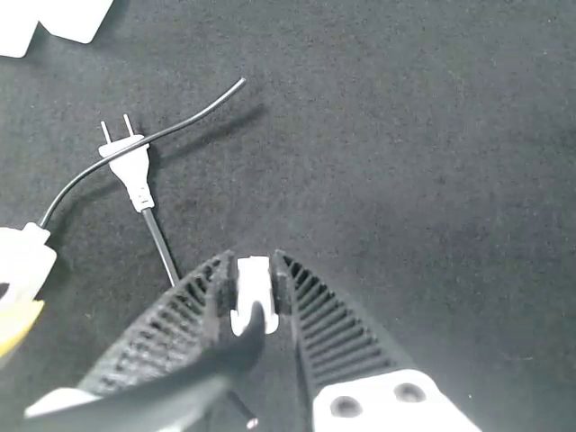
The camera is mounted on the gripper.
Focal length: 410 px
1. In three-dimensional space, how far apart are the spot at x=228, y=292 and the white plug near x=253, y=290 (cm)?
1 cm
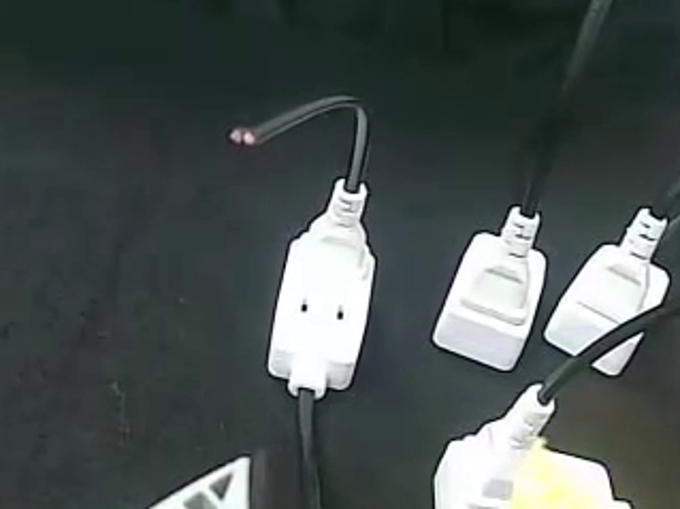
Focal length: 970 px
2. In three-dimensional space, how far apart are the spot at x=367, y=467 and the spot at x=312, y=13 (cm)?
25 cm
